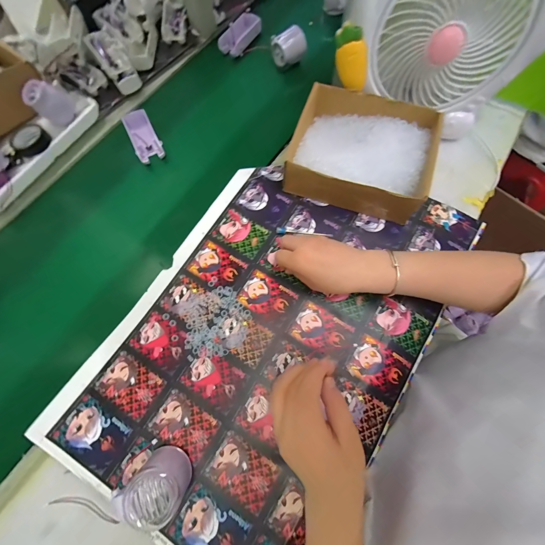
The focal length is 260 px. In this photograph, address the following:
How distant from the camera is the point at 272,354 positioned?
36.7 cm

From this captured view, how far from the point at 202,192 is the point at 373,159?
49.9 cm

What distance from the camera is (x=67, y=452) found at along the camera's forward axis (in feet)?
1.062

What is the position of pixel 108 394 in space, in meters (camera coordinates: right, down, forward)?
(-0.218, 0.162, 0.349)

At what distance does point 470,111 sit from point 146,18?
25.06 inches

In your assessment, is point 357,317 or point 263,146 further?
point 263,146

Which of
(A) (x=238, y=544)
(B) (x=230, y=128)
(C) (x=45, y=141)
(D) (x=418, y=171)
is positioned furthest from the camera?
(B) (x=230, y=128)

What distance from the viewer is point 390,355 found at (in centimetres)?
35.8

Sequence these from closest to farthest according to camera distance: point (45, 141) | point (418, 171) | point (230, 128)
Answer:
point (418, 171)
point (45, 141)
point (230, 128)

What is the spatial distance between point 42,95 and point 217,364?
53.8 cm

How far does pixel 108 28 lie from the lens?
495 millimetres

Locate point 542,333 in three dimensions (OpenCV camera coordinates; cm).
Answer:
(27.0, 6.1, 26.2)

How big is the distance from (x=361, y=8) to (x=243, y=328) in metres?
0.476

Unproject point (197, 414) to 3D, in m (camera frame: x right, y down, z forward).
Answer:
(-0.099, 0.187, 0.345)

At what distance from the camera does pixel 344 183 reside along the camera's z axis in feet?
1.226

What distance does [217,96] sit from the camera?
2.059 feet

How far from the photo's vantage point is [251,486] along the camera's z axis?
317 millimetres

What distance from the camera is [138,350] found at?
1.212 feet

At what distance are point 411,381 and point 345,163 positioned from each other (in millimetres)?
329

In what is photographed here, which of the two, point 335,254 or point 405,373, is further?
point 405,373

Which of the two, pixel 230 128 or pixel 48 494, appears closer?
pixel 48 494

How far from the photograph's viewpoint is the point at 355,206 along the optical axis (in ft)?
1.383

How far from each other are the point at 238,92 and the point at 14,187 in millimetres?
482
